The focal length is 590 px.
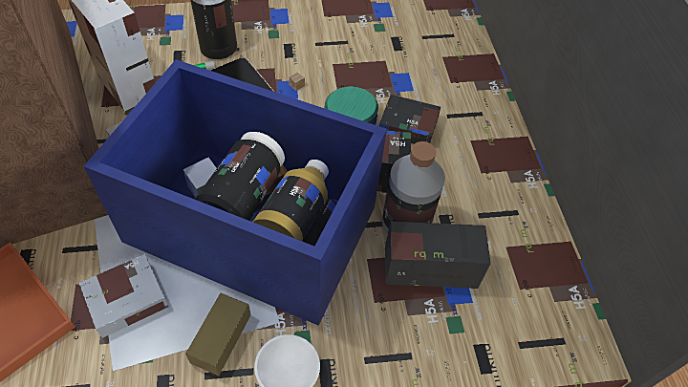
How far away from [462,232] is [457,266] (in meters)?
0.045

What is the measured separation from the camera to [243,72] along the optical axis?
3.298 ft

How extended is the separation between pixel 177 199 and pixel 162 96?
178 millimetres

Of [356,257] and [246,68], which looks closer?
[356,257]

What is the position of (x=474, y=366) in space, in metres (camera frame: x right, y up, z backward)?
(0.160, -0.212, -0.733)

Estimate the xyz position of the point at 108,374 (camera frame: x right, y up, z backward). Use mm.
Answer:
(-285, -219, -702)

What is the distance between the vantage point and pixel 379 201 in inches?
34.30

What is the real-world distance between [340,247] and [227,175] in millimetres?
159

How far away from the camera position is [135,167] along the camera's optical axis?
2.470 feet

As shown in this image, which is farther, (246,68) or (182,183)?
(246,68)

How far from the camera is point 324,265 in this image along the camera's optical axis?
2.110 feet

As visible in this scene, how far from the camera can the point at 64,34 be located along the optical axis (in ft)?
3.079

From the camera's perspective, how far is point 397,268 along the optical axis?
0.756 meters

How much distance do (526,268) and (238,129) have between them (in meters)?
0.439

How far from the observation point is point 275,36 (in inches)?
42.29

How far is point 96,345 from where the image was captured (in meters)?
0.722

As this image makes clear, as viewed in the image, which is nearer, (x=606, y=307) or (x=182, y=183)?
(x=606, y=307)
